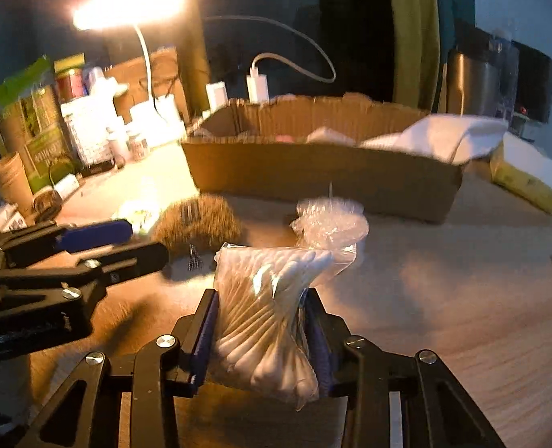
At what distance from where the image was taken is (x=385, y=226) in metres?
0.200

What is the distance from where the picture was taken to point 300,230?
17.3 centimetres

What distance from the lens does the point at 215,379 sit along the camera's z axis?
0.089 m

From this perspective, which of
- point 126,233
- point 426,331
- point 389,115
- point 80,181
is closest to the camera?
point 426,331

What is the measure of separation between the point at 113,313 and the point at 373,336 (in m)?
0.188

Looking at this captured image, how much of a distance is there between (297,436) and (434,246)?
6.79 inches

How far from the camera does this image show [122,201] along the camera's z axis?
0.898 ft

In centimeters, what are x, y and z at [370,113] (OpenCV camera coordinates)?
(11.2, -12.9, 25.7)

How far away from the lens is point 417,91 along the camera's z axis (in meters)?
0.699

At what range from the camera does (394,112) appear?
24.4 cm

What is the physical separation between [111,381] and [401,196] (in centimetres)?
21.8

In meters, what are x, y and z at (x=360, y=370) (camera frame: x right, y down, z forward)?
(0.026, 0.043, 0.061)

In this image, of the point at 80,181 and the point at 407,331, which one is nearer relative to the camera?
the point at 407,331

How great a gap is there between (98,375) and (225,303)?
65 mm

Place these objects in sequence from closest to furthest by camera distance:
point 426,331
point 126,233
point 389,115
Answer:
point 426,331 → point 126,233 → point 389,115

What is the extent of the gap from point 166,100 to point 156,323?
40.6cm

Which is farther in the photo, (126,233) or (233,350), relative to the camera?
(126,233)

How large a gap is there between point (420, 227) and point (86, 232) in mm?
266

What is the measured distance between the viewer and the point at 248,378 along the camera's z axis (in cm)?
8.0

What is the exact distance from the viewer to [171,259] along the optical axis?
0.184 metres

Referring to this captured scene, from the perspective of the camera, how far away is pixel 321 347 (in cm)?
7.7

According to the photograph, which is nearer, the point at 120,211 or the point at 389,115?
the point at 120,211

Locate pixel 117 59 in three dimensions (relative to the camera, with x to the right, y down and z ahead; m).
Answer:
(-0.377, -0.411, 0.416)
